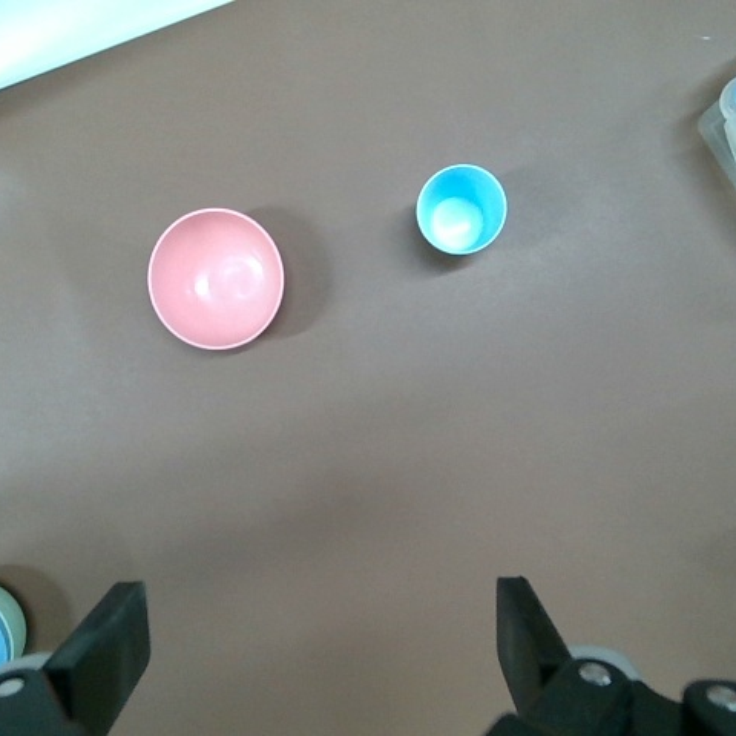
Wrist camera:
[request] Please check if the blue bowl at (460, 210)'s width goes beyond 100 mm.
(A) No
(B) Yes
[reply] A
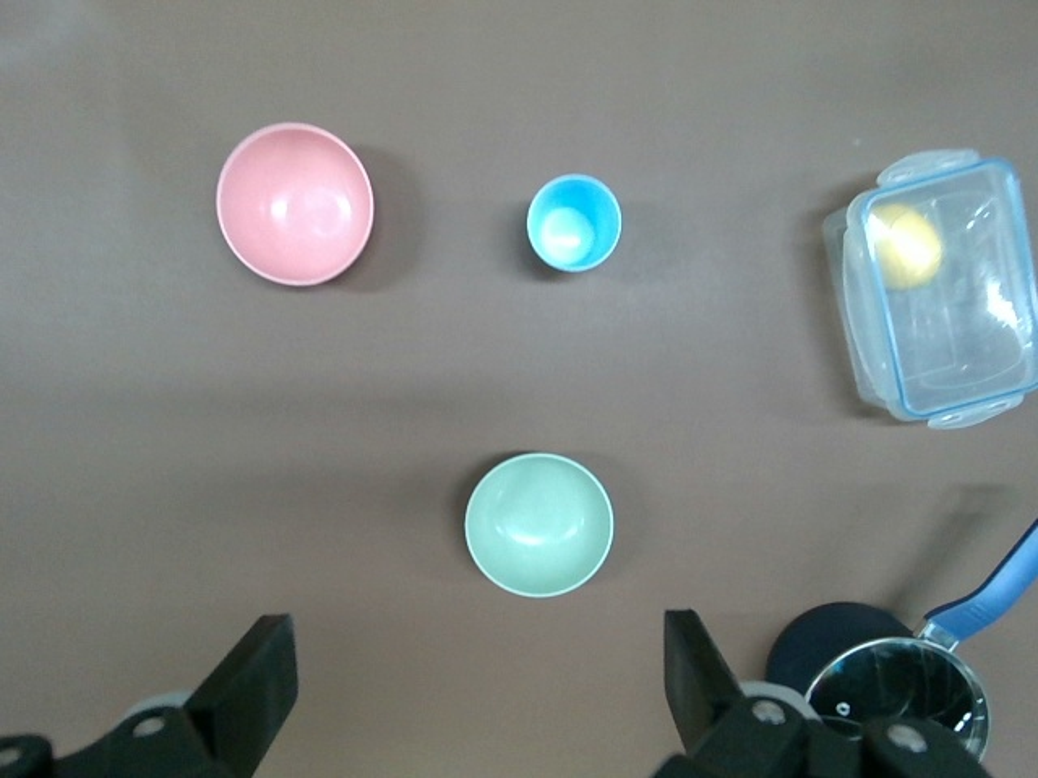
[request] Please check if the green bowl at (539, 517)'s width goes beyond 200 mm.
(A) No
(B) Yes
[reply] A
